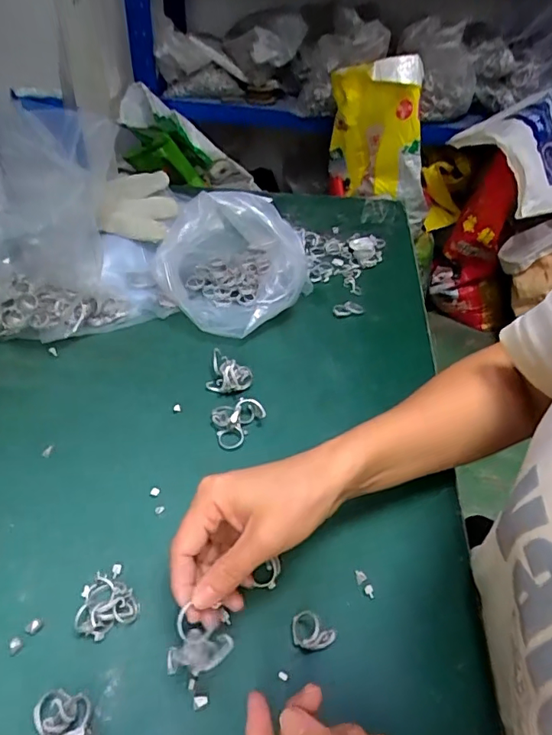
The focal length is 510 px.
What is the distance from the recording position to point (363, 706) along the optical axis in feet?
1.01

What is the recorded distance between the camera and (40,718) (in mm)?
286

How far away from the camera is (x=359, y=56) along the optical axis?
136.2 centimetres

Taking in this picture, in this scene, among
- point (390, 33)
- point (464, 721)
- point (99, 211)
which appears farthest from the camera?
point (390, 33)

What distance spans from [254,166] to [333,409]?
5.816 feet

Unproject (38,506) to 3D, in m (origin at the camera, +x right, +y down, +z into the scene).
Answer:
(-0.184, 0.108, 0.398)

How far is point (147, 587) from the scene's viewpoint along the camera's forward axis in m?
0.35

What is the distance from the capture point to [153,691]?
0.31 meters

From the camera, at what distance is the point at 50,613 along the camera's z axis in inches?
13.22

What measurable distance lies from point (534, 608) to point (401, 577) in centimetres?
15.0

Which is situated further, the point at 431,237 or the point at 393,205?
the point at 431,237

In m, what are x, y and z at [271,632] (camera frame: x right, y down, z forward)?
(-0.003, 0.171, 0.331)

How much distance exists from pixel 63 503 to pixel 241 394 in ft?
0.58

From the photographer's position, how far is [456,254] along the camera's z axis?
161.7 centimetres

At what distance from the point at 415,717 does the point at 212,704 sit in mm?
120

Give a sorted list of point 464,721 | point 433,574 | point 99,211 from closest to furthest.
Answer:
1. point 464,721
2. point 433,574
3. point 99,211

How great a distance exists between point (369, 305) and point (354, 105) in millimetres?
1016

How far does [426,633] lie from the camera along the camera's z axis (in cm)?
34.1

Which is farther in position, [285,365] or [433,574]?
[285,365]

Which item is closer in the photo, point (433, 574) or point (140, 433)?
point (433, 574)

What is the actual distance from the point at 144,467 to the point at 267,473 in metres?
0.15

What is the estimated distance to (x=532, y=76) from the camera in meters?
1.59

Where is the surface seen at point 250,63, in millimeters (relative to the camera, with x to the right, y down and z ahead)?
(-80, -948, 1596)
